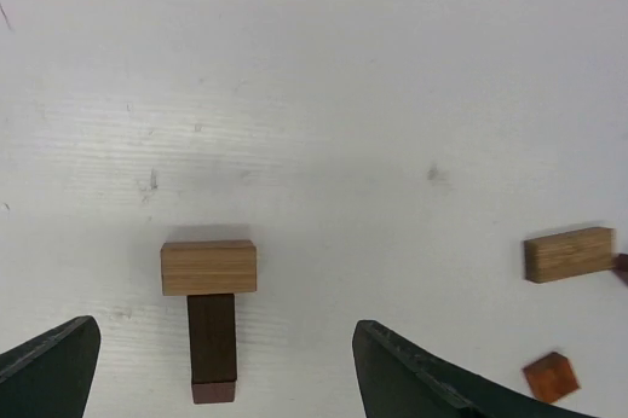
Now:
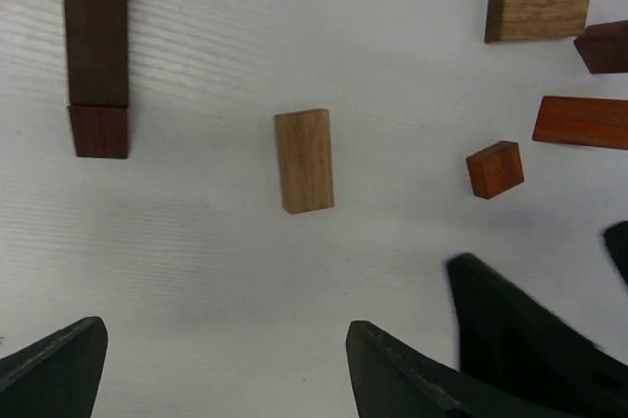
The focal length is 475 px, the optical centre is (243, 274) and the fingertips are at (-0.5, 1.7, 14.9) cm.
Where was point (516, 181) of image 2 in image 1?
[572, 388]
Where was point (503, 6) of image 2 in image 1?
[537, 258]
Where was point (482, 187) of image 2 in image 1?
[540, 395]
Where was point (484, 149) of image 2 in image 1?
[538, 360]
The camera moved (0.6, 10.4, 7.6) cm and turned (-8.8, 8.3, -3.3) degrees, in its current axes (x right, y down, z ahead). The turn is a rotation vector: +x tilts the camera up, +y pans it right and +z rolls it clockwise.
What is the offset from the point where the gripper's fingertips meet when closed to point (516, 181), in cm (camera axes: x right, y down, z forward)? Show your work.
Match in image 1: (572, 388)
Lens distortion: small
Without the rotation = (572, 388) rotated by (8.8, -8.3, 3.3) degrees = (468, 322)
Parallax in y = 322 - 181 = 141 px
Pixels from centre = 322 - 274 = 48 px
Depth = (focal length · move down - pixels from centre · move ahead) / parallax = (475 · 10.4 - 48 · 7.6) / 141 = (4940 - 364.8) / 141 = 4575.2 / 141 = 32.4 cm
Right of the camera ≈ 18.8 cm
Down from the camera ≈ -6.5 cm
From the fingertips = (right, down, depth) - fingertips = (18.8, -6.5, 32.4) - (-0.5, 1.7, 14.9) = (19.3, -8.2, 17.5) cm
Between the fingers? no
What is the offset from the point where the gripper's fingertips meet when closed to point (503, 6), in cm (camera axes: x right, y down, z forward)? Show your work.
Match in image 1: (537, 258)
Lens distortion: small
Without the rotation = (537, 258) rotated by (8.8, -8.3, 3.3) degrees = (455, 202)
Parallax in y = 202 - 6 = 196 px
Pixels from centre = 202 - 274 = -72 px
Depth = (focal length · move down - pixels from centre · move ahead) / parallax = (475 · 10.4 - (-72) · 7.6) / 196 = (4940 - (-547.2)) / 196 = 5487.2 / 196 = 28.0 cm
Right of the camera ≈ 15.6 cm
Down from the camera ≈ -16.1 cm
From the fingertips = (right, down, depth) - fingertips = (15.6, -16.1, 28.0) - (-0.5, 1.7, 14.9) = (16.1, -17.8, 13.1) cm
Between the fingers? no
